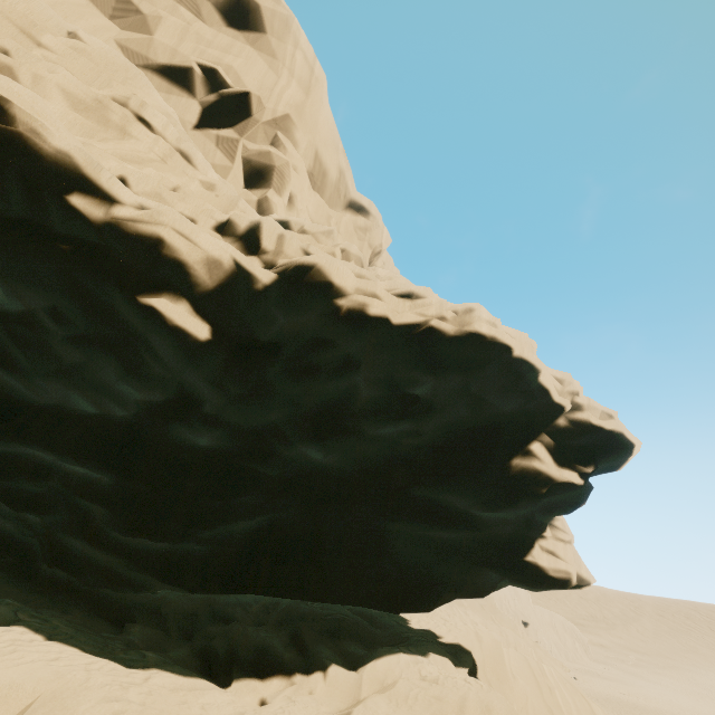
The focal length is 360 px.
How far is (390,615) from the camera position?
14.9 metres

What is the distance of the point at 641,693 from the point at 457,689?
226 ft

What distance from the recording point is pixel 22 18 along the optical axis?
9.45 meters

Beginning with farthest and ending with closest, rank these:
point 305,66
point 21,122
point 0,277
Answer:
1. point 305,66
2. point 0,277
3. point 21,122

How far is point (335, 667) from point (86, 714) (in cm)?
569

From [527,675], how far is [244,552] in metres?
13.4

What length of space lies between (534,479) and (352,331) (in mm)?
6724

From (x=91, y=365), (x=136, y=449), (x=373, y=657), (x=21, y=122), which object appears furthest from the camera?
(x=373, y=657)

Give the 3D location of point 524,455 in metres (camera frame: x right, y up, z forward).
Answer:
(4.56, -2.67, 9.76)

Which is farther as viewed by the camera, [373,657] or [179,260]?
[373,657]

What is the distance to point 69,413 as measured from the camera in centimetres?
816

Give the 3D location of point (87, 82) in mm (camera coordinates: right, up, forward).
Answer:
(-7612, 7769, 10086)

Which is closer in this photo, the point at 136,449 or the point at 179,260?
the point at 179,260

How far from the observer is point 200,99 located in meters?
18.3

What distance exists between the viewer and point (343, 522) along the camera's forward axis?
421 inches

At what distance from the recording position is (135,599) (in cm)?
1091

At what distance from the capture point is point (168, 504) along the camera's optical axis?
8.27m

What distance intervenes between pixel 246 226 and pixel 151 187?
2.13 meters

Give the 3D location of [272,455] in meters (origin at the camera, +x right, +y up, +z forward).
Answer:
(-2.26, -2.58, 9.44)

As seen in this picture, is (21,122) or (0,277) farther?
(0,277)

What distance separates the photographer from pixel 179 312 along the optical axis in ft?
21.2

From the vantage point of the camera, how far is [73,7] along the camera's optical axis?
53.9ft

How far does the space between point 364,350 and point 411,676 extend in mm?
7937
